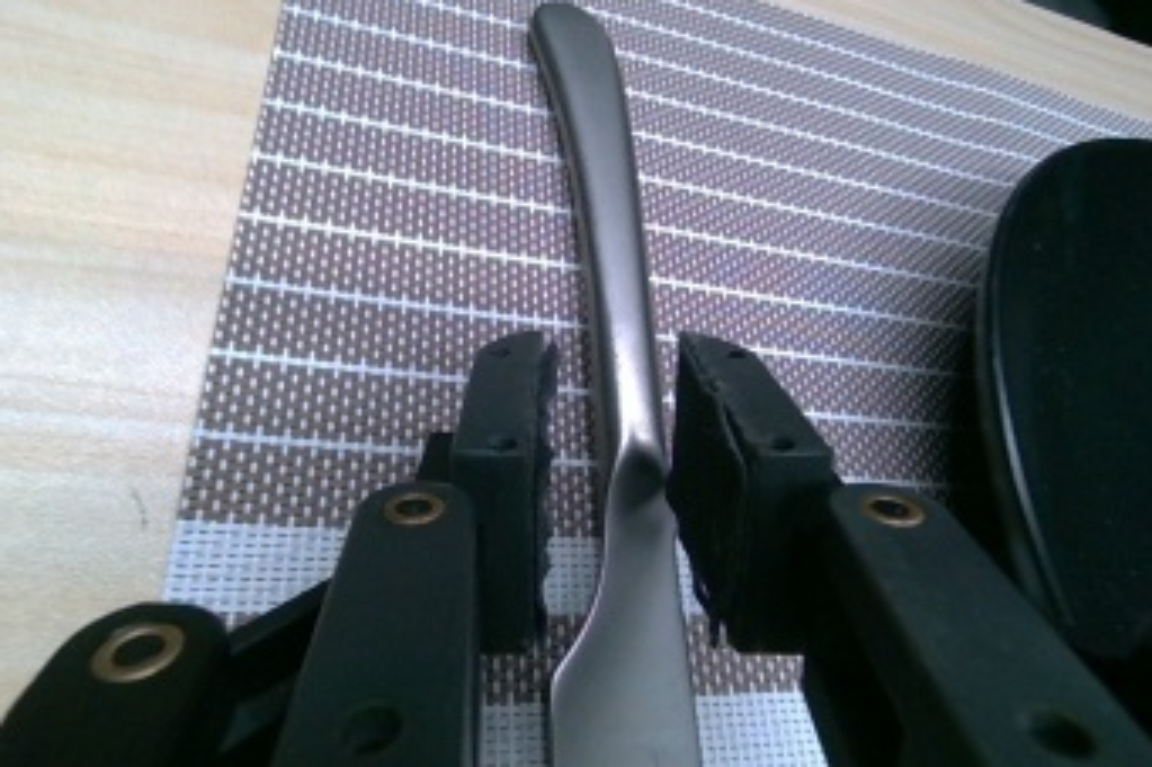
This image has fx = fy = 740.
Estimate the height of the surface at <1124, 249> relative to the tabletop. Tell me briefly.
It's 0.016 m up.

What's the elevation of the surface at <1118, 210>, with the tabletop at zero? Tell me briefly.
It's 0.020 m up.

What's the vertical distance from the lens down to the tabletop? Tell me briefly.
The camera is at 0.104 m.

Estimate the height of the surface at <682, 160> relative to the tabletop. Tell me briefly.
Its height is 0.000 m.

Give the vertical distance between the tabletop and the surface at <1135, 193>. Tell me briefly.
Its height is 0.023 m.

